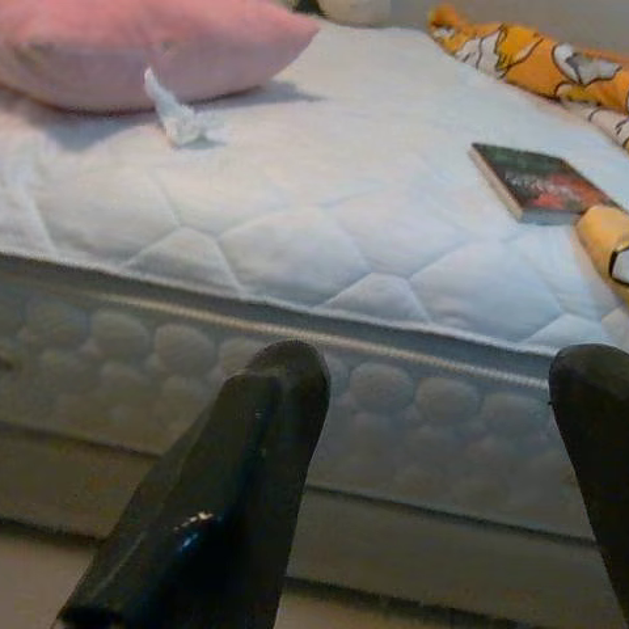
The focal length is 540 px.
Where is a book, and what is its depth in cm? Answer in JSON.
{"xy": [541, 189], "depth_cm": 61.8}
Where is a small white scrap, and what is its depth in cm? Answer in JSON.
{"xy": [186, 125], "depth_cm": 61.8}
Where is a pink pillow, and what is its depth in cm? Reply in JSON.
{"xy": [72, 53], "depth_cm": 53.5}
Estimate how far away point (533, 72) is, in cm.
104.2
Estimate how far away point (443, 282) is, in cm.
51.4
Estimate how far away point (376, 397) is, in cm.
54.5
